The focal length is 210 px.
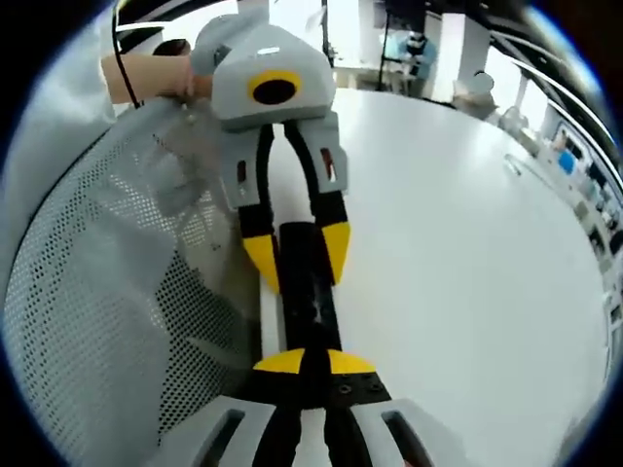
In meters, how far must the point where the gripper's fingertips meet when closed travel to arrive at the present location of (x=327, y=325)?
0.009

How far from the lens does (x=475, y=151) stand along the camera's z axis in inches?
13.60

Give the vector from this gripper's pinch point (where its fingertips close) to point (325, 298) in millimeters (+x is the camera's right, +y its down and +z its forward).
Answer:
(-2, -21, 20)

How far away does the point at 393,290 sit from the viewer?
0.556 ft

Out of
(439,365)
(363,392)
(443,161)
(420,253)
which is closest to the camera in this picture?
(363,392)

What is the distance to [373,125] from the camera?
0.363 m

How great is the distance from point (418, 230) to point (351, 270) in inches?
3.72

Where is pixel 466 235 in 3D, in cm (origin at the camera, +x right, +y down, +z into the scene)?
(18.9, -1.8, 20.2)

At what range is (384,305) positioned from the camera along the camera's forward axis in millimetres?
163

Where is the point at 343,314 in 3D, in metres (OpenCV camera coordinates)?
(0.024, 0.052, 0.160)

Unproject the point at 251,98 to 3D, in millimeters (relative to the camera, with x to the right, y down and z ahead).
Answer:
(-33, -81, 84)

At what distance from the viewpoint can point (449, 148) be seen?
12.97 inches

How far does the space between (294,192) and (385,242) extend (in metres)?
0.119

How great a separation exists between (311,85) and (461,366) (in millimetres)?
235

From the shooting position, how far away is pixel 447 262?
18.3 cm

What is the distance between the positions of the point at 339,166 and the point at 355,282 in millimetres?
97

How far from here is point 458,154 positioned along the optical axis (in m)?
0.319

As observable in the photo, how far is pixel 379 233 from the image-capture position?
0.670 ft

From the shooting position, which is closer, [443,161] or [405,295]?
[405,295]

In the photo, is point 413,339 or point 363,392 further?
point 413,339

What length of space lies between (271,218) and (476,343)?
0.707 feet

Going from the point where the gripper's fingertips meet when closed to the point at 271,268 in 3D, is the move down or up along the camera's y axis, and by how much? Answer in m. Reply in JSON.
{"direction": "up", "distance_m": 0.043}

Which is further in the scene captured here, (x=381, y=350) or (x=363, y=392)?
(x=381, y=350)

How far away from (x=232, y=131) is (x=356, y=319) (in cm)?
17.0

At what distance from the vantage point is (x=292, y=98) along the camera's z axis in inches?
3.53

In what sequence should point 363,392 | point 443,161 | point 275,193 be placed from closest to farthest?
point 363,392 → point 275,193 → point 443,161

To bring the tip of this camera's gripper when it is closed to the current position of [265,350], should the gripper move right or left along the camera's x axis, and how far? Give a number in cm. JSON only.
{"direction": "left", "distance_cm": 4.8}
